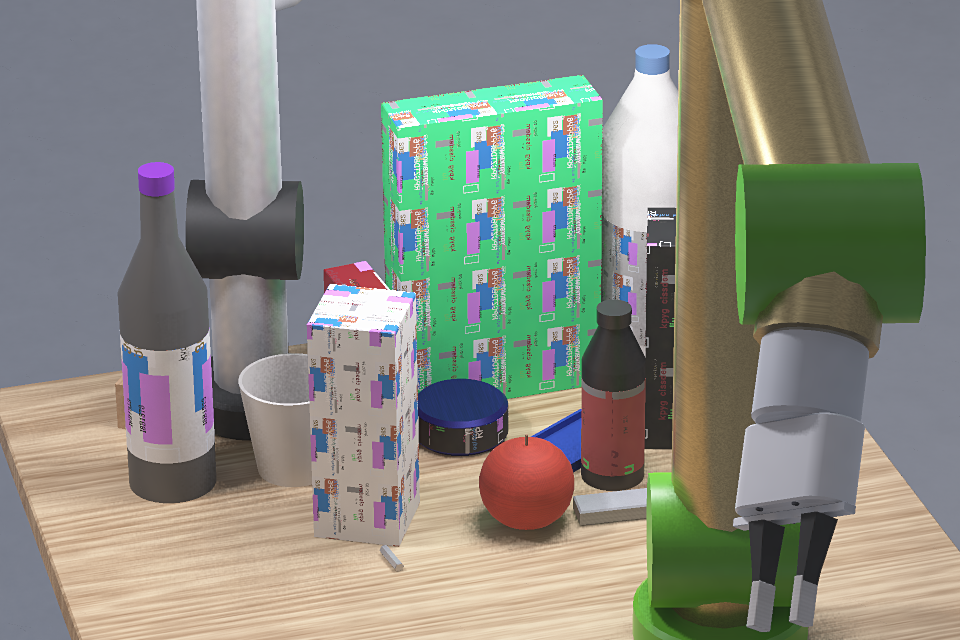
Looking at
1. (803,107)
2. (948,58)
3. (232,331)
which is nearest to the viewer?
(803,107)

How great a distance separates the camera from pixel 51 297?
520.6 centimetres

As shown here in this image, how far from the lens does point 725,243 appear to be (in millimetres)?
2860

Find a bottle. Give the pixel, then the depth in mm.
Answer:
(613,402), 3237 mm

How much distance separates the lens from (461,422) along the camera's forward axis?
3.317 meters

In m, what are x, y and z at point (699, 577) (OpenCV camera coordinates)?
(0.173, 0.203, 2.986)

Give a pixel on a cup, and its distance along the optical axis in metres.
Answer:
[279, 417], 3.244 metres

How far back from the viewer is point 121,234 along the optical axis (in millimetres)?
5371

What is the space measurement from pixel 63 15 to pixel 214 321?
277.3 cm

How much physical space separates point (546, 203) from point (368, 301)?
10.08 inches

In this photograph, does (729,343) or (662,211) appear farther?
(662,211)

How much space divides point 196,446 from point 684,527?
1.602 feet

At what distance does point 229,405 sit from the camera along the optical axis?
3.346m

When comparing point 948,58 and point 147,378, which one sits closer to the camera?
point 147,378

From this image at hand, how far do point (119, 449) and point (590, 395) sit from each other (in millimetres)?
429

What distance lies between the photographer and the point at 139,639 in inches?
121.29

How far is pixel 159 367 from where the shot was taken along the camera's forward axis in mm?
3204

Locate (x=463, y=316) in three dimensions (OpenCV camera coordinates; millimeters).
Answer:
(-15, -3, 3367)

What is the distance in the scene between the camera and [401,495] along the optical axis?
318.9 cm
